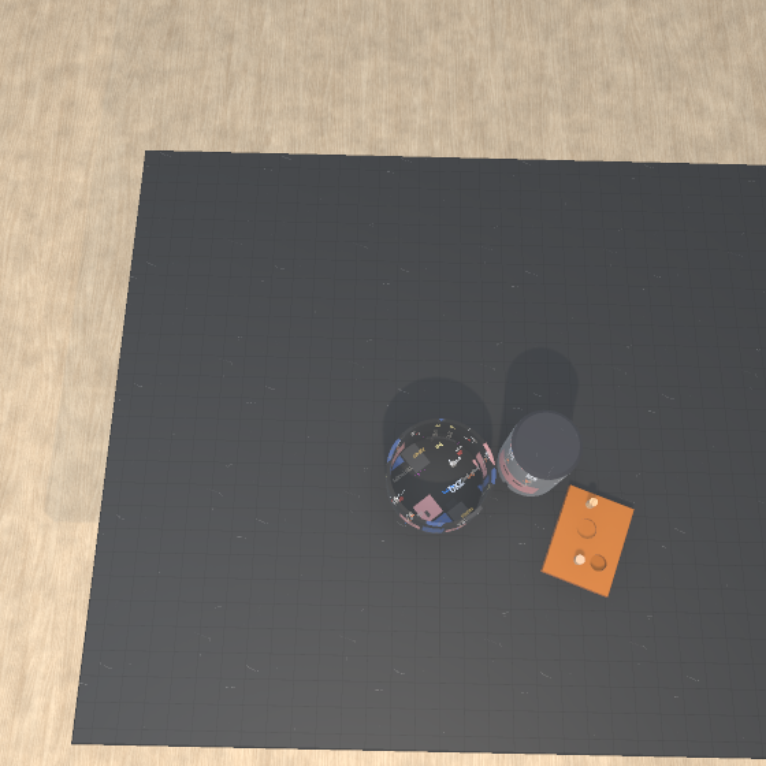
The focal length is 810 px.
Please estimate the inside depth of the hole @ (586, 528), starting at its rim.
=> 0.005 m.
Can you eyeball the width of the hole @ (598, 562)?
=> 0.018 m.
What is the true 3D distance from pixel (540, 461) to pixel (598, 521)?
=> 0.137 m.
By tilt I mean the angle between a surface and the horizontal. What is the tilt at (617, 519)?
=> 0 deg.
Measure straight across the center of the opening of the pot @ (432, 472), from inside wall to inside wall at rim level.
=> 0.109 m.
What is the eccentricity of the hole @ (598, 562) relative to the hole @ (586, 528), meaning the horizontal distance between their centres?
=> 0.039 m.
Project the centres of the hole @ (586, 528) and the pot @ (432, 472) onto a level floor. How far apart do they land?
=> 0.175 m.
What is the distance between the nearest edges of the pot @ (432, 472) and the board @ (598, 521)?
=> 0.085 m.
